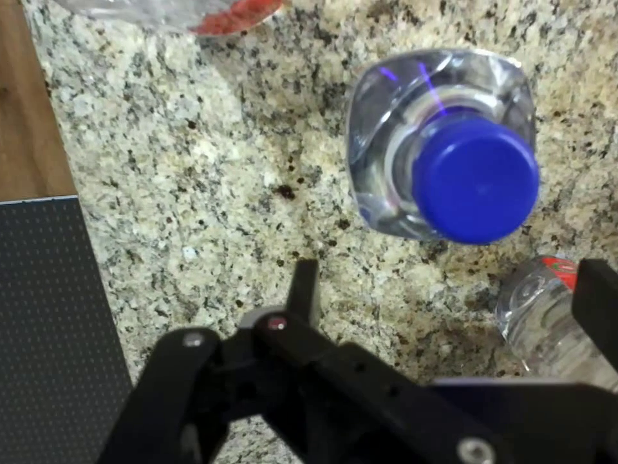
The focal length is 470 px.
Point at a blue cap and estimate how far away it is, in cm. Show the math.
Position in the image: (475, 165)
Opposite edges: (444, 236), (506, 127)
Size in pixels = √((506 - 444)² + (236 - 127)²) = 125 px
True size ≈ 2.8 cm
Depth = focal length × true size / size in pixels = 470 × 2.8 / 125 = 10.5 cm
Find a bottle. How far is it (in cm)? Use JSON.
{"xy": [443, 169], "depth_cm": 10.7}
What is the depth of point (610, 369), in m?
0.200
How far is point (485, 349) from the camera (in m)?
0.335
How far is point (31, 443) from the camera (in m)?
1.409
